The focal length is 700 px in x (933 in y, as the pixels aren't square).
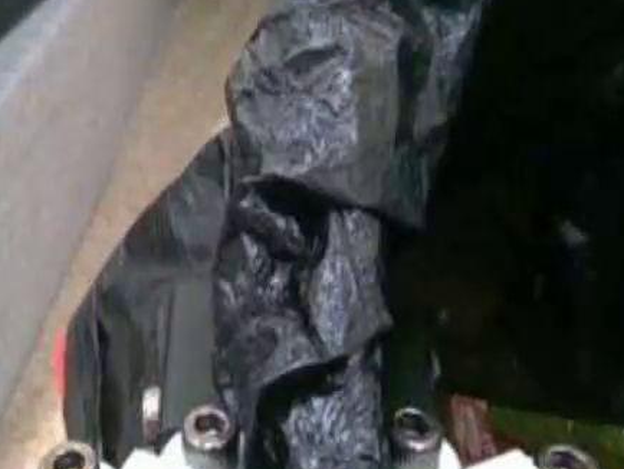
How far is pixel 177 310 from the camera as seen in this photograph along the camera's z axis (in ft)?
0.39

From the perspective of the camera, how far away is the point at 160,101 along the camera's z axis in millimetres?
777

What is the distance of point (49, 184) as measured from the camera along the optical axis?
21.03 inches

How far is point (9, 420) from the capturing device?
49.7cm

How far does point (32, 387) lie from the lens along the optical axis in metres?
0.52

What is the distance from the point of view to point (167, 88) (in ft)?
2.61

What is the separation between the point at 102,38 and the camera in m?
0.61

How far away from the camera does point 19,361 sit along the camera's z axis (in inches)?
20.29

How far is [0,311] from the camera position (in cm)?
48.0
